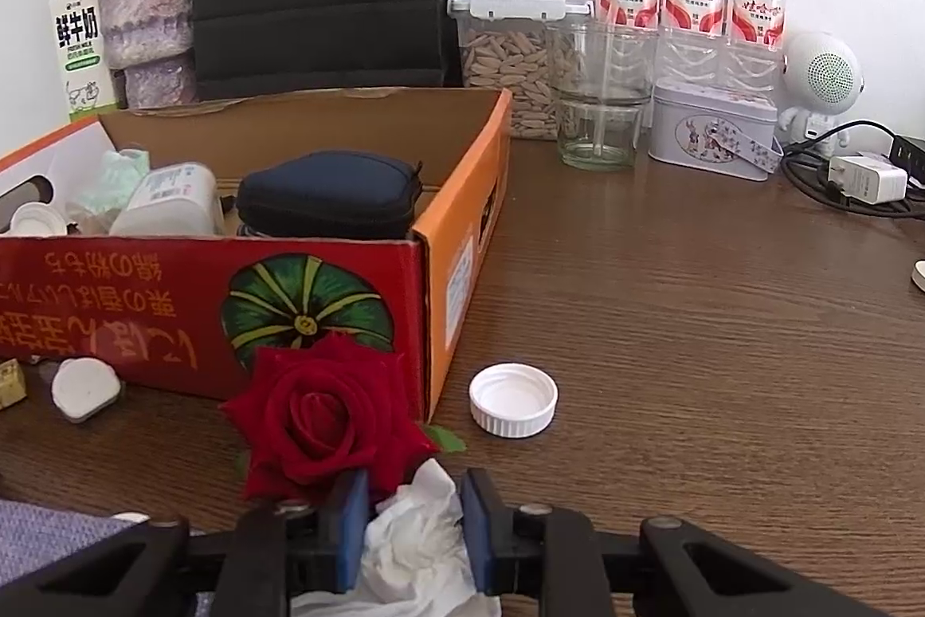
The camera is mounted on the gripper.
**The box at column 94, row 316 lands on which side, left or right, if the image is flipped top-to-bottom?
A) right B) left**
B

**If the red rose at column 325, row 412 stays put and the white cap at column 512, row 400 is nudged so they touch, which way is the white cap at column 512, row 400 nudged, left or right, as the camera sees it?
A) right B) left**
B

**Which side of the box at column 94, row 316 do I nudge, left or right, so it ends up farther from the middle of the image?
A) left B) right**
B

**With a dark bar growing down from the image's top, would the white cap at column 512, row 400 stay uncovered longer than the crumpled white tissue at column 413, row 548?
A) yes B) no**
B

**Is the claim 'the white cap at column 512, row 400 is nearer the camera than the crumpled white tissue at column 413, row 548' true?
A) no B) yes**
A

